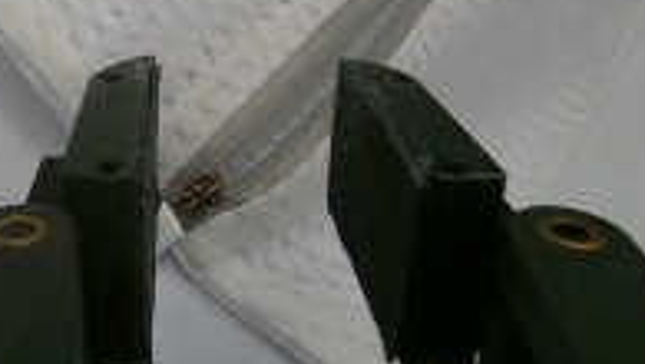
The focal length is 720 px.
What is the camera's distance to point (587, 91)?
248 mm

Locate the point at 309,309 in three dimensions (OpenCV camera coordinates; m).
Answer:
(-0.004, 0.027, 0.157)

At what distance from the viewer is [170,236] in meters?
0.133

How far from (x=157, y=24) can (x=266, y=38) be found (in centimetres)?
2.9

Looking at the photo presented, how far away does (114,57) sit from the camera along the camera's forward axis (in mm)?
142

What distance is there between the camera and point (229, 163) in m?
0.157

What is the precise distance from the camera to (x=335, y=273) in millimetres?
165

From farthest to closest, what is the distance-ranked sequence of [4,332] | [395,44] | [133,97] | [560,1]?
1. [560,1]
2. [395,44]
3. [133,97]
4. [4,332]

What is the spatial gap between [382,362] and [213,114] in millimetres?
65

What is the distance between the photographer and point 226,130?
0.158m

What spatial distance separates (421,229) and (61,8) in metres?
0.095

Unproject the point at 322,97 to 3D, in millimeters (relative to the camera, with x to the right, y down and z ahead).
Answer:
(-1, -21, 180)

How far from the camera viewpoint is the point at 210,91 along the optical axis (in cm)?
15.9

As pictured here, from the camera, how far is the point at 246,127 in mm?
163

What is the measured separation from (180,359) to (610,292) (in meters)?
0.091

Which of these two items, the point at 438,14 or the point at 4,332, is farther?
the point at 438,14

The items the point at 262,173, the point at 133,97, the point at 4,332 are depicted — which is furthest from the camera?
the point at 262,173

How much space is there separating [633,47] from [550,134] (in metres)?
0.069

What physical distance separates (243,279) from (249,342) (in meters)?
0.013

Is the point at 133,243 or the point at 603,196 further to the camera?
the point at 603,196

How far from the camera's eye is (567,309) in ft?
0.227

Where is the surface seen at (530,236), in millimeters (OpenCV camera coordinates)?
(20, 5, 79)
